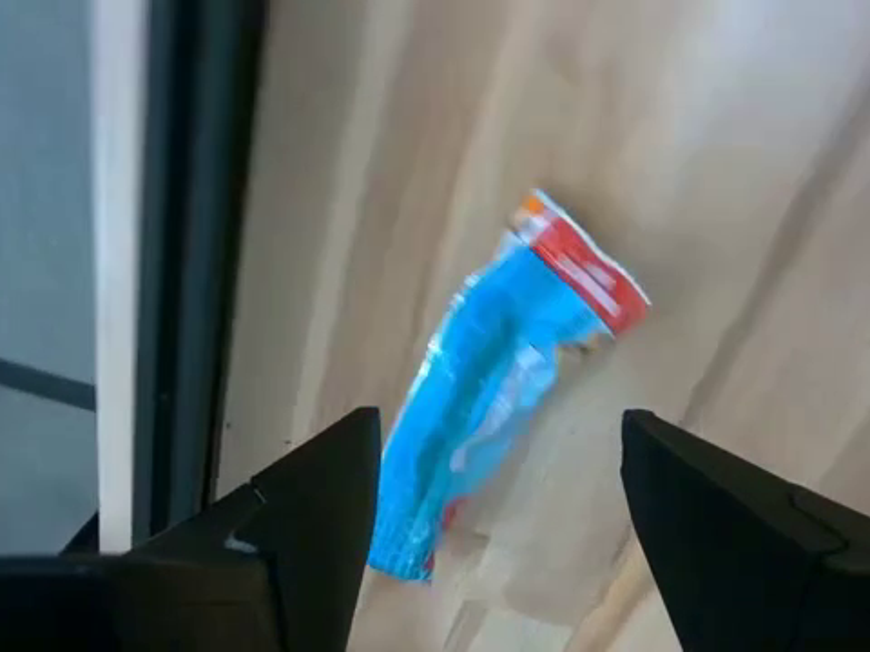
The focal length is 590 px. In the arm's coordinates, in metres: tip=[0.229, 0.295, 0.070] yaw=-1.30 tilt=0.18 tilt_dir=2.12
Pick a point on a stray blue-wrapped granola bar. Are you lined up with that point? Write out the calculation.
Stray blue-wrapped granola bar: at (553, 297)
Where the gripper would land: (517, 345)
Gap right in the image ≈ 0.008 m
Gap up in the image ≈ 0.013 m
Image right, in the arm's axes = (cos(yaw), sin(yaw)) = (cos(-1.30), sin(-1.30)) = (0.267, -0.964)
Image up, in the arm's axes = (-sin(yaw), cos(yaw)) = (0.964, 0.267)
Move = gap right * image right + gap up * image up = 0.008 * (0.267, -0.964) + 0.013 * (0.964, 0.267) = (0.015, -0.004) m
Target = tip + move = (0.229, 0.295) + (0.015, -0.004) = (0.244, 0.291) m
Distance to move = sqrt(0.015^2 + (-0.004)^2) = 0.016 m
Lined up (within 0.02 m)? 0.016 < 0.02, so yes
